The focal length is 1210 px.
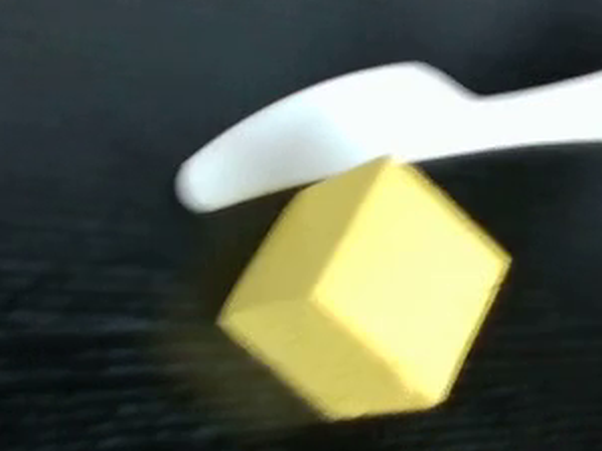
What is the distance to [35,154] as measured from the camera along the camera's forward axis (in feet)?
0.779

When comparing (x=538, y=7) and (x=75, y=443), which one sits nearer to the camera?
(x=75, y=443)

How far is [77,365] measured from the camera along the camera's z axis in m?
0.231

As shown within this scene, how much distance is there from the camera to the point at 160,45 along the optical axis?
0.260 metres

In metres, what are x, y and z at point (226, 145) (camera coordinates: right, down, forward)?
(-0.016, -0.017, 0.255)

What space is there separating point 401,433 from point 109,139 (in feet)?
0.299

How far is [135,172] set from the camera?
249 mm

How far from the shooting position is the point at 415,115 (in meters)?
0.284

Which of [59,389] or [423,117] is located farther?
[423,117]

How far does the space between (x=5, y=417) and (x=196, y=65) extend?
0.289ft

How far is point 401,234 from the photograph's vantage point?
232mm

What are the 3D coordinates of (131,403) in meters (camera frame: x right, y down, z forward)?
(-0.033, 0.035, 0.235)

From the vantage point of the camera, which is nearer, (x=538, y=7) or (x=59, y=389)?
(x=59, y=389)

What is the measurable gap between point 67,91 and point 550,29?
143mm

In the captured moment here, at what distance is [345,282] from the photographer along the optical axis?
22.2cm

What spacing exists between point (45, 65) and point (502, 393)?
0.130m

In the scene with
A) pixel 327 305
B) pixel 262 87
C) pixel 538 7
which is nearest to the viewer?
pixel 327 305

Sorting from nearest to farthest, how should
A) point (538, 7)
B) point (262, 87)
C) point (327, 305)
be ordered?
point (327, 305) → point (262, 87) → point (538, 7)

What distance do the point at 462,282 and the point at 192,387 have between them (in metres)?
0.058

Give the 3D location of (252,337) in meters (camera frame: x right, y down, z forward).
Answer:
(-0.010, 0.023, 0.246)

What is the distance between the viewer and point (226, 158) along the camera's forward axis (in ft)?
0.834

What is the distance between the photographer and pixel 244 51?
270mm

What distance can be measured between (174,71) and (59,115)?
29mm
